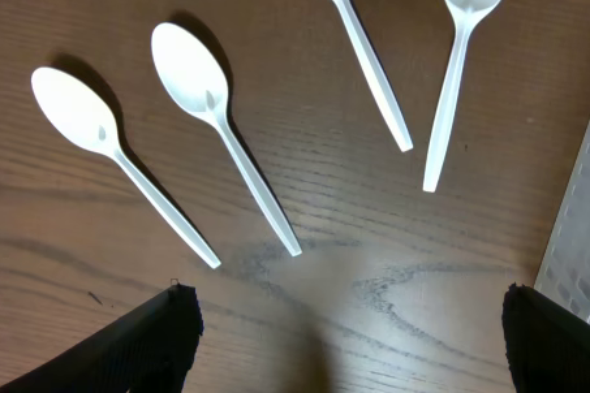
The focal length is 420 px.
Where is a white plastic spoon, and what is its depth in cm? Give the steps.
Pixel: (77, 112)
Edges: (35, 70), (201, 236)
Size in the image = sqrt((201 - 35)^2 + (236 - 70)^2) = 235 px
Actual size ≈ 14.6 cm
Distance = focal length * actual size / size in the image = 420 * 14.6 / 235 = 26.1 cm
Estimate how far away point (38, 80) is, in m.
0.26
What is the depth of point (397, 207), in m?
0.28
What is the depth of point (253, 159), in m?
0.28
